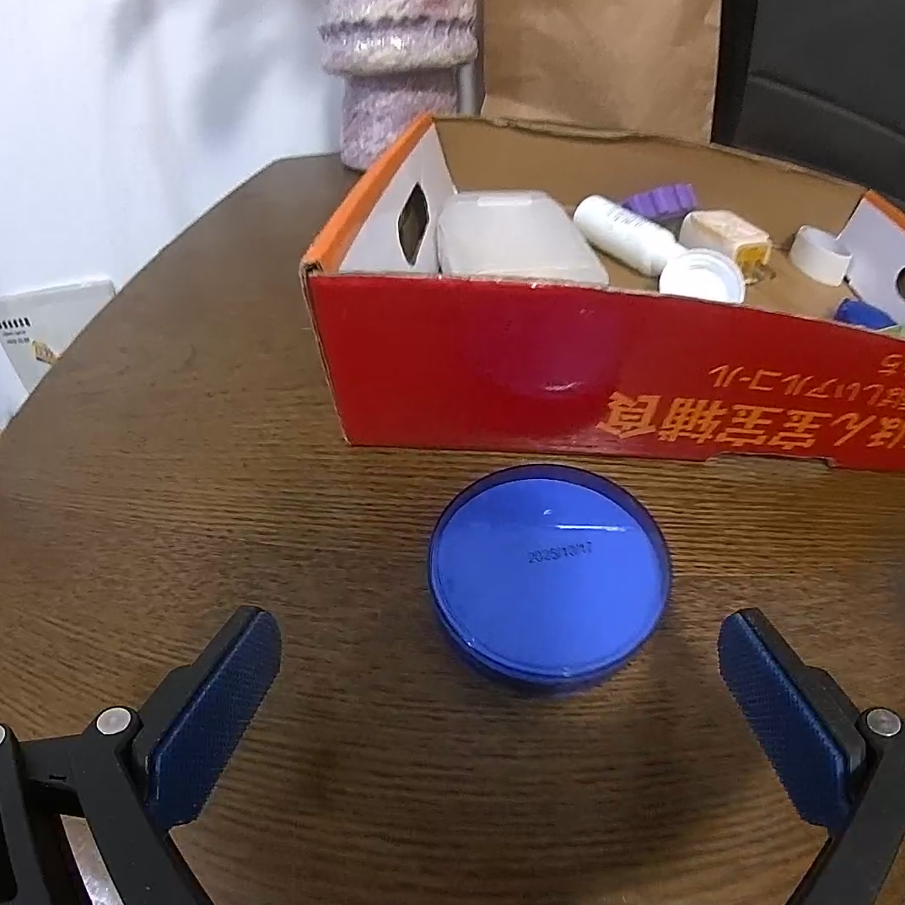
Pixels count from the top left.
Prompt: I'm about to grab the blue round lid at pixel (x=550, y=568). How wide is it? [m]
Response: That'd be about 0.065 metres.

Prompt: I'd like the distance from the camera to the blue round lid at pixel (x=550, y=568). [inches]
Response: Roughly 5.3 inches.

